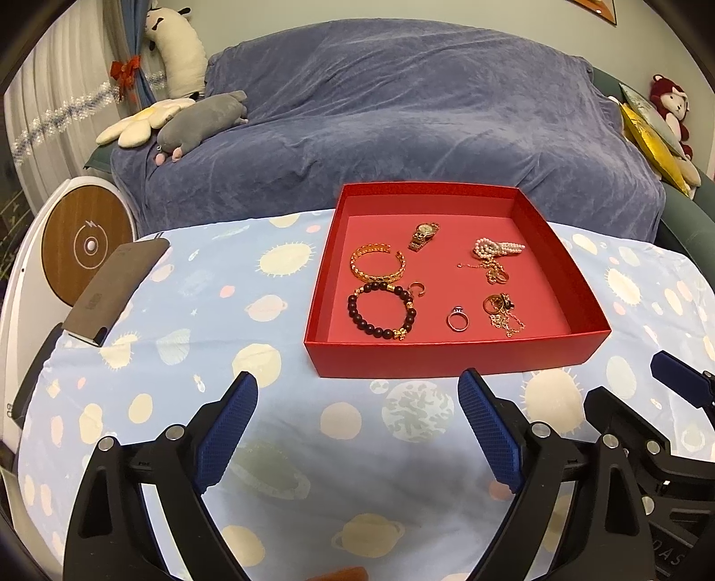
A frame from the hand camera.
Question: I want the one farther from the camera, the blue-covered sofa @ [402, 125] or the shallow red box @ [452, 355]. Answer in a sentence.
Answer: Out of the blue-covered sofa @ [402, 125] and the shallow red box @ [452, 355], the one further from the camera is the blue-covered sofa.

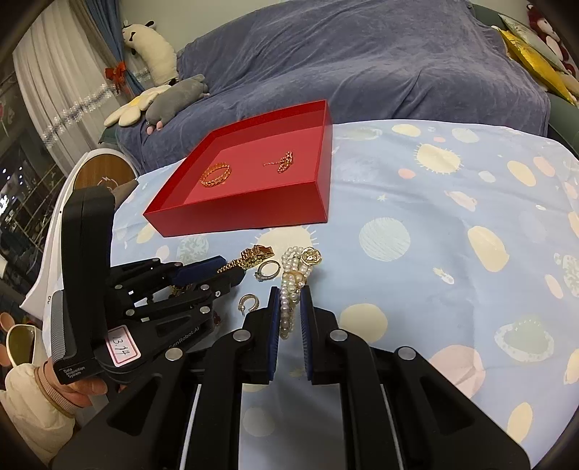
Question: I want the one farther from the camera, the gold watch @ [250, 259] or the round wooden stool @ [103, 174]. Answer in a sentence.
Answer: Out of the gold watch @ [250, 259] and the round wooden stool @ [103, 174], the one further from the camera is the round wooden stool.

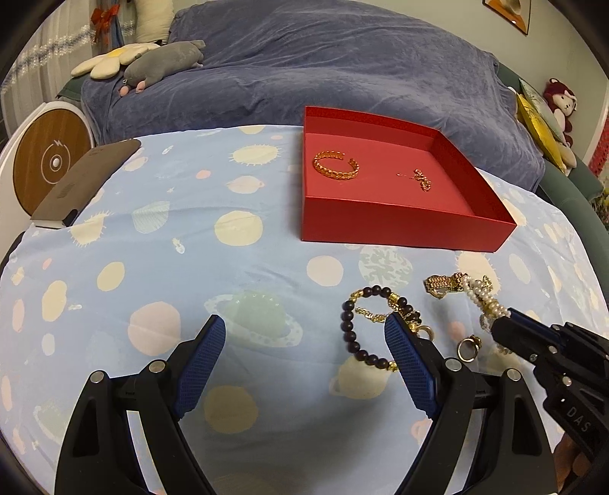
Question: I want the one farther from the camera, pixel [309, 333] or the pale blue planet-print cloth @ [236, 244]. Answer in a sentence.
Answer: Out of pixel [309, 333] and the pale blue planet-print cloth @ [236, 244], the one further from the camera is the pale blue planet-print cloth @ [236, 244].

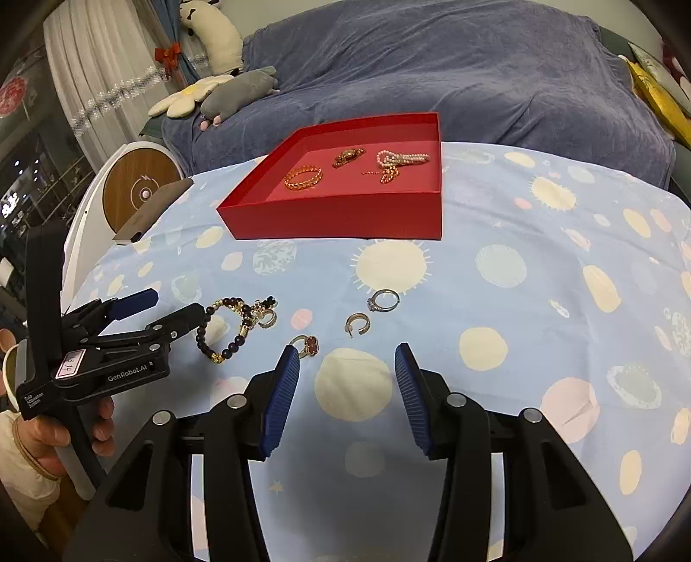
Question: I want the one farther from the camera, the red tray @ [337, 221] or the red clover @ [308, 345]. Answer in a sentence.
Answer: Out of the red tray @ [337, 221] and the red clover @ [308, 345], the one further from the camera is the red tray.

